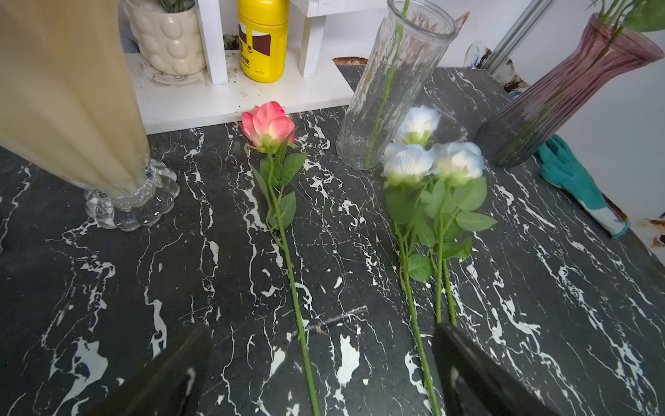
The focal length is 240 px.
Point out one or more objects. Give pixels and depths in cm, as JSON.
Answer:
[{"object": "creamy-yellow vase", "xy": [67, 106], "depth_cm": 13.4}]

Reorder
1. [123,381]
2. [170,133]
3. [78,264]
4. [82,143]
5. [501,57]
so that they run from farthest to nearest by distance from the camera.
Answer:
[501,57], [170,133], [78,264], [123,381], [82,143]

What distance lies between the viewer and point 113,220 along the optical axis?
0.24 m

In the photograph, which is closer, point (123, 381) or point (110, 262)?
point (123, 381)

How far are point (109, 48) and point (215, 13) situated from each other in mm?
213

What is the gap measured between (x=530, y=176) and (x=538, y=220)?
0.347 feet

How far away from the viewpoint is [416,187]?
35.1cm

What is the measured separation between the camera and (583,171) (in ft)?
1.65

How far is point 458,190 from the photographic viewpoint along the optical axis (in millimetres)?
377

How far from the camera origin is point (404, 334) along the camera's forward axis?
281 millimetres

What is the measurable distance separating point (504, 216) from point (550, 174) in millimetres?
177

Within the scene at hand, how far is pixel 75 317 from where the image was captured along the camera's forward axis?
209mm

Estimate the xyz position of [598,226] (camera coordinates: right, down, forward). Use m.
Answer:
(0.502, 0.032, 0.465)

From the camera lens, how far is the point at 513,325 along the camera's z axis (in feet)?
1.06

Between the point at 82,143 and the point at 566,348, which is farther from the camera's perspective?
the point at 566,348

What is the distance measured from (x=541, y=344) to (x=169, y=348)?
424 millimetres

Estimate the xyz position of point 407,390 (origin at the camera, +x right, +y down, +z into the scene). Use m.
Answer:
(0.078, 0.180, 0.255)

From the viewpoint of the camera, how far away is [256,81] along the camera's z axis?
0.39 metres
